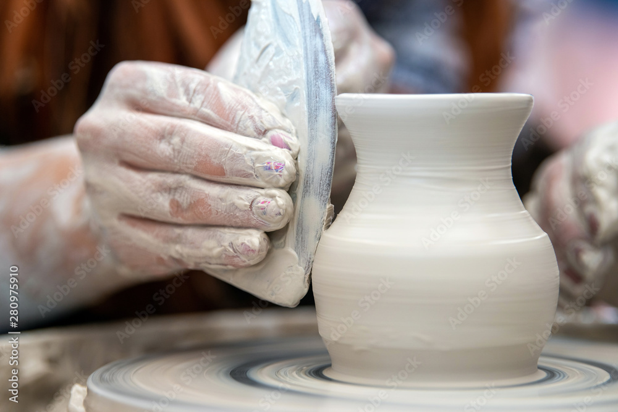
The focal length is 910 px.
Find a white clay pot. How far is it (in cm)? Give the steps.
Position in the image: (434, 249)
Edges: (434, 96), (434, 385)
Apparent size = 385 - 96 = 289 px
Actual size: about 11.5 cm
Depth = focal length * actual size / apparent size = 910 * 11.5 / 289 = 36.2 cm
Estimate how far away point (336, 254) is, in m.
0.369
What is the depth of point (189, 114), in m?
0.406
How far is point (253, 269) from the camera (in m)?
0.401
